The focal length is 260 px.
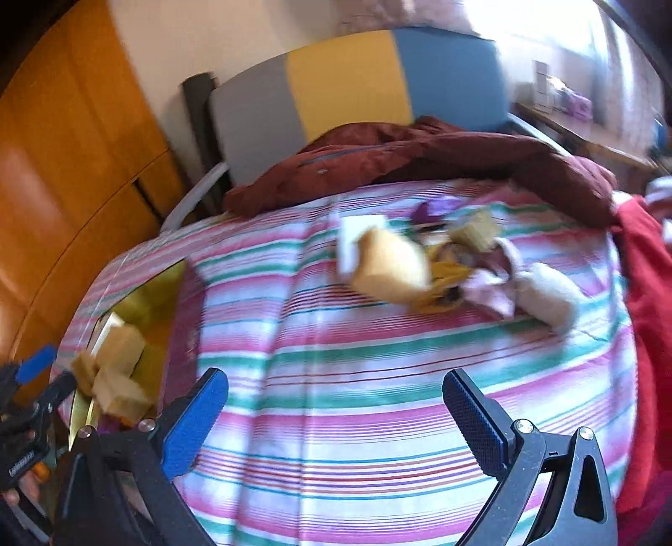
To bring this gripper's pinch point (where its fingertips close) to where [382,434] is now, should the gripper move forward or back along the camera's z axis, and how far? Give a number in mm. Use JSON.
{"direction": "forward", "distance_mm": 45}

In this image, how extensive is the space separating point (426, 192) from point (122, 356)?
1.644 ft

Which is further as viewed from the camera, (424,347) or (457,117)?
(457,117)

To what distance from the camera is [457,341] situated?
210 millimetres

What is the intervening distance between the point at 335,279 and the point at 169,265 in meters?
0.373

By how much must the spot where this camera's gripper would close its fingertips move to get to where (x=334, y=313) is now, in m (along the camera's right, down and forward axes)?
(-0.002, -0.018, 0.130)

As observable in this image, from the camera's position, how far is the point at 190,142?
108.1 cm

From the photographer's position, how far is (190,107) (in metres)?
0.795

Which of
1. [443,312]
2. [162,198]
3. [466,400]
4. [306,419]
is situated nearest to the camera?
[466,400]

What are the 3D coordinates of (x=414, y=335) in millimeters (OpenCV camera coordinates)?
(71, 37, 224)

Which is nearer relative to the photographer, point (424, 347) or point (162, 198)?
point (424, 347)

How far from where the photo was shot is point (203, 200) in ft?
4.357

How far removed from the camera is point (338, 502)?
0.145 m

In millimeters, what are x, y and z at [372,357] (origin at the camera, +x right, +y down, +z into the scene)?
(32, 55, 219)

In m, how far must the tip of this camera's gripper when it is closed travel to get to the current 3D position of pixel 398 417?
0.091

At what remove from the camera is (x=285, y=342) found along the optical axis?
0.251 metres

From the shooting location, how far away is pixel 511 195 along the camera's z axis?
1.014 feet

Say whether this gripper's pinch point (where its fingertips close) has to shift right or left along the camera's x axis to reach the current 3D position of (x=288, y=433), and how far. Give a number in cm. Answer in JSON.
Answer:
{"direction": "left", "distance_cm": 3.9}

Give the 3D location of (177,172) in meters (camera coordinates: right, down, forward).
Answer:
(-0.900, -0.697, 1.153)

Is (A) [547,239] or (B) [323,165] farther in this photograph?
(B) [323,165]

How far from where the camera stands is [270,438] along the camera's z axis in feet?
0.624

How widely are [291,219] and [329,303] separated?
194 millimetres

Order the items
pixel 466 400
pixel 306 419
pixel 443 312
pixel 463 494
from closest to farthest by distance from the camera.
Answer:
pixel 466 400, pixel 463 494, pixel 306 419, pixel 443 312

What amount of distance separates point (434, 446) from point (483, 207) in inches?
11.98

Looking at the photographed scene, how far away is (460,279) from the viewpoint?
202 mm

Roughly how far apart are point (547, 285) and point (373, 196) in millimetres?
285

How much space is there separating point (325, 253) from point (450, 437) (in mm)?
245
